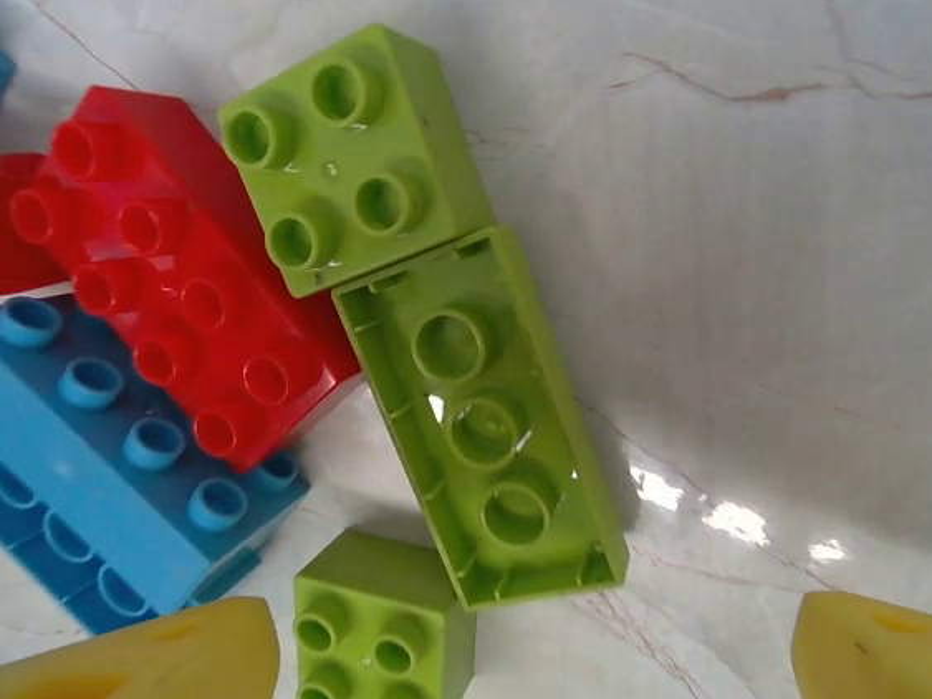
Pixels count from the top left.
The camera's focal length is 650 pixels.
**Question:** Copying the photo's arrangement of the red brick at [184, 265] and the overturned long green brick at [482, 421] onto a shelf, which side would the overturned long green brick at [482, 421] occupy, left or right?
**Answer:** right

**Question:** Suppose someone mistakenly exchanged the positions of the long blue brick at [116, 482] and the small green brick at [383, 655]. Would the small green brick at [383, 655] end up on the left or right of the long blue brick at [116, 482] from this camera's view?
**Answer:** left

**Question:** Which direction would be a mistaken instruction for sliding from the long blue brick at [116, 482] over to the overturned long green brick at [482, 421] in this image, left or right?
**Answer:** left

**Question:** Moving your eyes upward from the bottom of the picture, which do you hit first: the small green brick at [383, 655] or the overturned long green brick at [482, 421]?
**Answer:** the small green brick

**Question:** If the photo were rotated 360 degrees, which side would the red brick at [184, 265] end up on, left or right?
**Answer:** left

